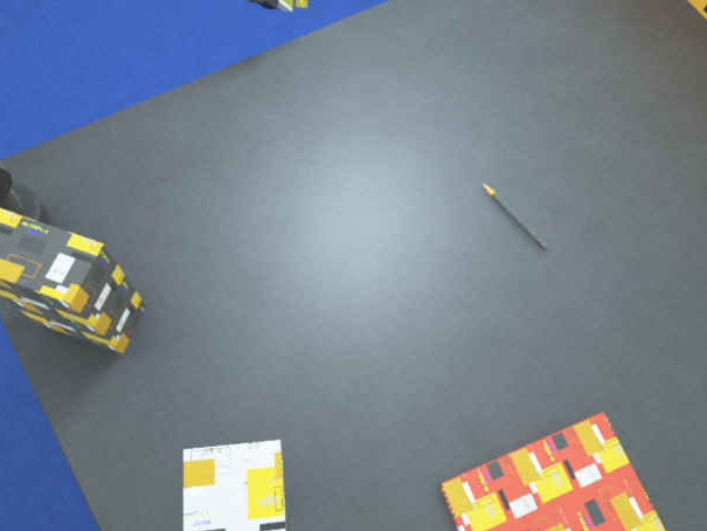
Checking: how far is the book at (556, 497) from my camera right now (mm)? Digits only.
646

How far off is the spot at (439, 67) from whoever took this picture (mm)? Digits only.
872

Give an estimate of the distance between the pen at (517, 219) and the spot at (461, 90). Measure in mm. Digits only.
216

Given the pen at (517, 219) and the spot at (12, 314), return the one closer to the camera.
spot at (12, 314)

If I'm looking through this camera, how far away is the box at (61, 280) (mm)? Digits only.
514

Of the spot at (165, 5) and the spot at (461, 90), which is a longer way from the camera?
spot at (165, 5)

